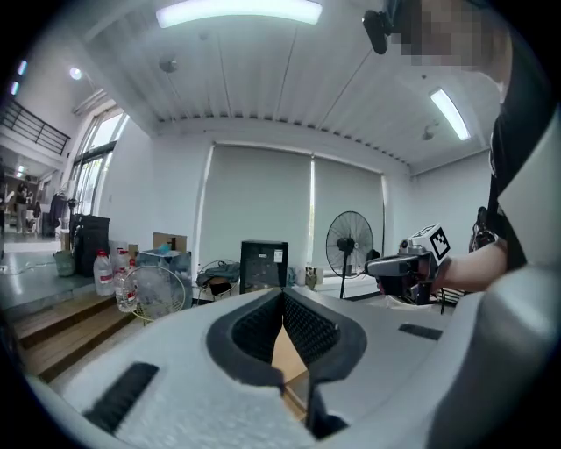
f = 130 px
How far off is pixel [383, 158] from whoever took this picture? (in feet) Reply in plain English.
In this image, the depth of pixel [383, 158] is roughly 7.7ft.

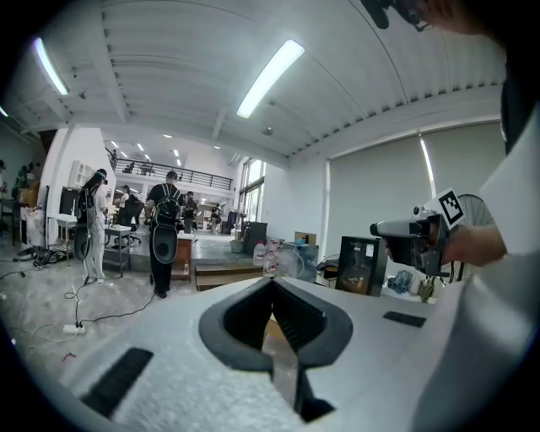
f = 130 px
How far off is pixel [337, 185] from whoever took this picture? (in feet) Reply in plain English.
In this image, the depth of pixel [337, 185] is roughly 7.7ft.

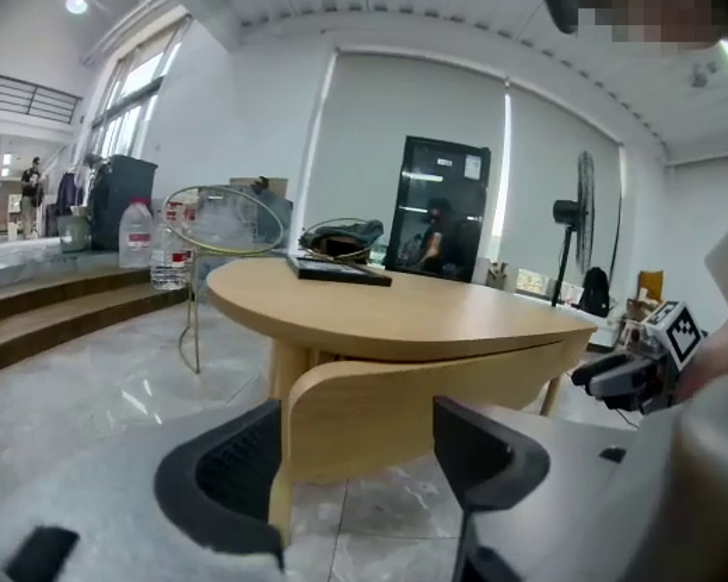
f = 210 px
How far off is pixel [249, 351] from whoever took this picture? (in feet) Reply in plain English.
In this image, the depth of pixel [249, 351] is roughly 2.9ft.

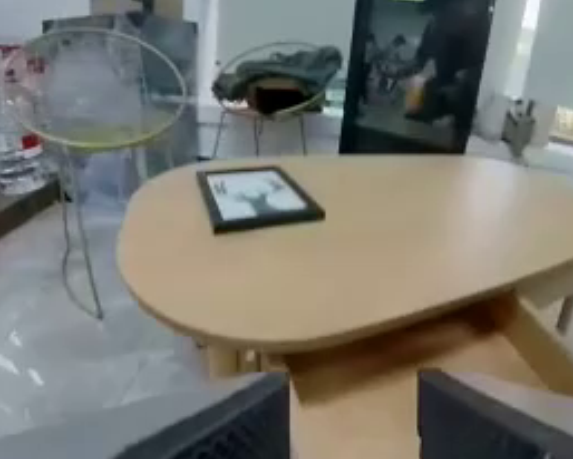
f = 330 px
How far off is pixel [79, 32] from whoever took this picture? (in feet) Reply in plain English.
In this image, the depth of pixel [79, 32] is roughly 3.8ft.

